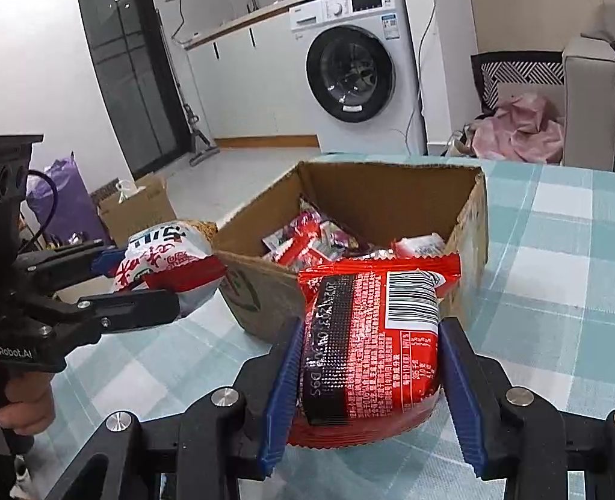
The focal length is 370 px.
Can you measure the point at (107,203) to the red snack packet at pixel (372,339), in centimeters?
187.3 centimeters.
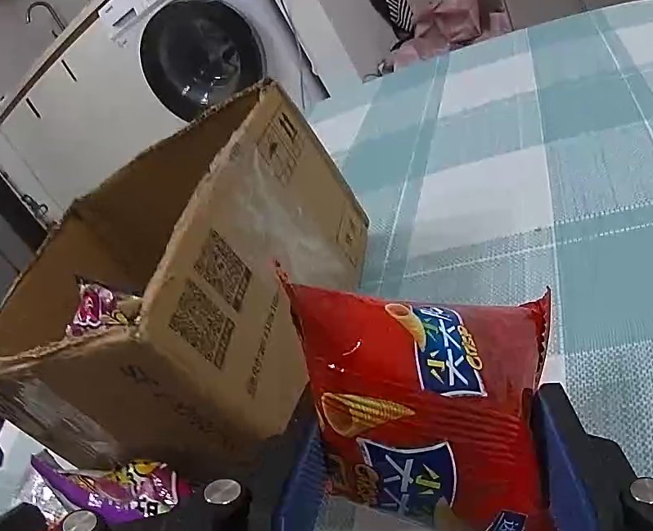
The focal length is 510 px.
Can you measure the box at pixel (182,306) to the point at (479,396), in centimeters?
9.7 centimeters.
